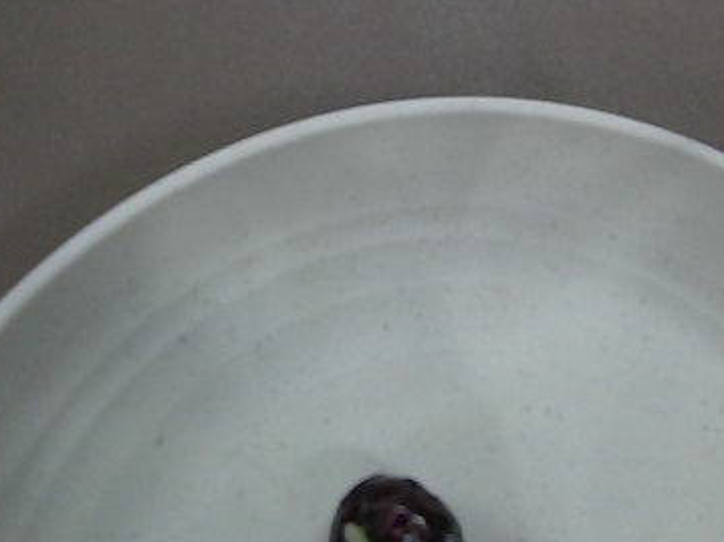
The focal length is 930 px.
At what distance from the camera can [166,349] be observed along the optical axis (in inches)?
6.20

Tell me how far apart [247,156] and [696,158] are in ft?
0.249

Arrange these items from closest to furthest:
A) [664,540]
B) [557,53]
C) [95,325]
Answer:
[95,325]
[664,540]
[557,53]

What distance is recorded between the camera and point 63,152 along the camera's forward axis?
177mm

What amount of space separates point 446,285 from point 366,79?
4.7 cm

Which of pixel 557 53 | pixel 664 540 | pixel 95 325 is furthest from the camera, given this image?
pixel 557 53

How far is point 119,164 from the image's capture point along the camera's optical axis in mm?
177

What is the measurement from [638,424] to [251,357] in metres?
0.072

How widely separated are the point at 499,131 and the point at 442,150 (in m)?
0.010

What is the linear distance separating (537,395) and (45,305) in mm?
87

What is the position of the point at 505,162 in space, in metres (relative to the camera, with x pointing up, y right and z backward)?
(0.019, 0.025, -0.159)

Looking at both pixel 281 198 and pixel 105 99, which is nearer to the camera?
pixel 281 198

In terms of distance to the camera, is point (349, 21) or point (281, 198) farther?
point (349, 21)

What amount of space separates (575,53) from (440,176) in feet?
0.175

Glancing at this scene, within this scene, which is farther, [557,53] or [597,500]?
[557,53]

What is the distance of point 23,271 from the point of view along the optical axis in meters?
0.172

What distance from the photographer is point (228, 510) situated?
16.2 centimetres

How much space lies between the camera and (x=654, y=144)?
0.511ft

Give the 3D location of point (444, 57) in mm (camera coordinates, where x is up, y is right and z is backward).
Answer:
(44, 17, -188)

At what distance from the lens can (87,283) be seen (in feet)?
0.482

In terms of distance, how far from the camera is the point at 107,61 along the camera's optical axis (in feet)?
0.593

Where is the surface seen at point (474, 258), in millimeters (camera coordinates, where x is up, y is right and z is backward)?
(2, 20, -168)

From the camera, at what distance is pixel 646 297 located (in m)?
0.171
